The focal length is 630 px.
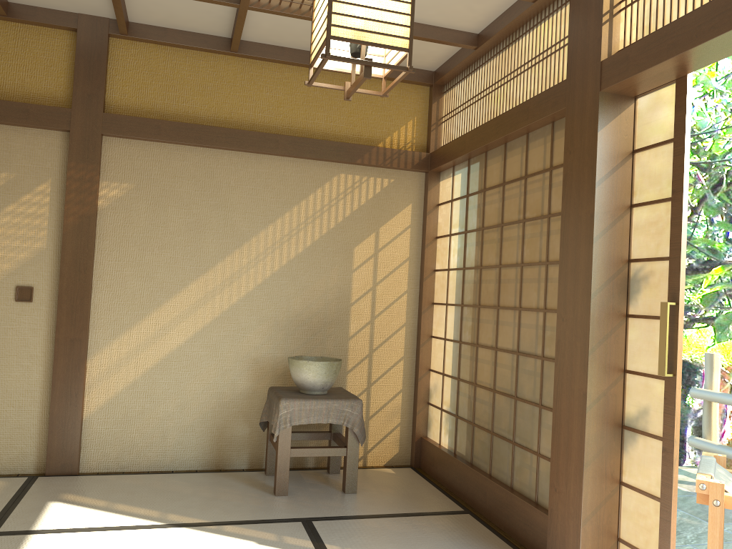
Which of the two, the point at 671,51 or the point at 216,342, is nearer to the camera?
the point at 671,51

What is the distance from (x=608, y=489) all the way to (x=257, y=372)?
2.50 m

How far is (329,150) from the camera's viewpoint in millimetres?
4596

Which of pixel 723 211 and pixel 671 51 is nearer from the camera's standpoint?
pixel 671 51

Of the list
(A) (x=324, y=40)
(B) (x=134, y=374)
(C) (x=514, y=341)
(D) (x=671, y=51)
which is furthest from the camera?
(B) (x=134, y=374)

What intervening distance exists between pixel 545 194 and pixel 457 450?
1848 mm

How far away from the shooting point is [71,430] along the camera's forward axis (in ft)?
13.4

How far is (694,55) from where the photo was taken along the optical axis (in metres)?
2.40

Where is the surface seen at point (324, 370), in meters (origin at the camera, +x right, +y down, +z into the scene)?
(-0.27, 0.61, 4.04)

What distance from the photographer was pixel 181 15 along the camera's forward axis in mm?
4088

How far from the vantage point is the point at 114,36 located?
4233 millimetres

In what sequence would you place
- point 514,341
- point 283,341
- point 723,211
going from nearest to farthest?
point 514,341 → point 283,341 → point 723,211

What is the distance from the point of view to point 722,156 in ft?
26.1

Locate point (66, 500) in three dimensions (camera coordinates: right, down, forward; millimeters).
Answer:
(-1702, 1280, 3597)

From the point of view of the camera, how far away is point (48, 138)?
13.6ft

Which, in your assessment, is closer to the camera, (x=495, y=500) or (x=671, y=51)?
(x=671, y=51)

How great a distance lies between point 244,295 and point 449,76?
85.8 inches

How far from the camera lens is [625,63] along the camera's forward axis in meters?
2.70

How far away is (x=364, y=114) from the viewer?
15.6 feet

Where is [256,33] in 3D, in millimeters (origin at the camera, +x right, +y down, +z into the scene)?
(-745, -1639, 4307)

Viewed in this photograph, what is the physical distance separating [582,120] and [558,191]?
432 mm

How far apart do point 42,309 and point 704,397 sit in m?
5.30

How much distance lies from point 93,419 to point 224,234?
4.93 feet
